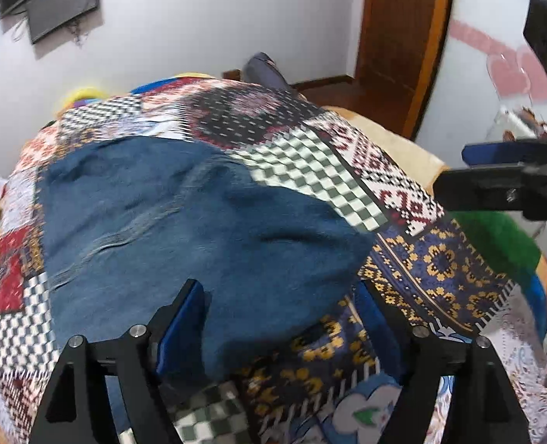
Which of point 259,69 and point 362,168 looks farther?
point 259,69

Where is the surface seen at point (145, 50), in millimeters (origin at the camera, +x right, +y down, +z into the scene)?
(-721, -950, 925)

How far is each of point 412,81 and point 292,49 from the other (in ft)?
3.117

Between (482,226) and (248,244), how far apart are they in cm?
28.1

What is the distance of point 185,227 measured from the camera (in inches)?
6.58

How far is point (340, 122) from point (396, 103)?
1729 millimetres

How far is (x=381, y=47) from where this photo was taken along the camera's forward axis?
140.7 cm

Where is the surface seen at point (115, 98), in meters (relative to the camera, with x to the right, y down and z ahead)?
(-0.443, -0.343, 0.486)

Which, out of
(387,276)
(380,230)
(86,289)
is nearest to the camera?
(86,289)

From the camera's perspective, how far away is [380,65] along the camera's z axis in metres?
1.526

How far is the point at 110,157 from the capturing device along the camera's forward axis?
0.182 m

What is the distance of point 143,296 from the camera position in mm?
133

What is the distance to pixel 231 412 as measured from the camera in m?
0.135

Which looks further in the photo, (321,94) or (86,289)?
(321,94)

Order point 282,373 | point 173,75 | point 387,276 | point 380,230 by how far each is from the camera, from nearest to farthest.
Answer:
point 282,373 → point 387,276 → point 380,230 → point 173,75

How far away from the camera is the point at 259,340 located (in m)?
0.123

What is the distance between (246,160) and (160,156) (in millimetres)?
142

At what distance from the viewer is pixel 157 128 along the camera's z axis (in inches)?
13.20

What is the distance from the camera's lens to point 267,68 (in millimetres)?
1282

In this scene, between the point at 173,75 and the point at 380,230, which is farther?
the point at 173,75

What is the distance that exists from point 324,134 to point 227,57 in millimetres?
1358

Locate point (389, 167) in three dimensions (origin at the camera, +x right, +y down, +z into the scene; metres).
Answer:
(0.157, -0.074, 0.290)

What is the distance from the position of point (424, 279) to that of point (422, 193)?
11.8 centimetres
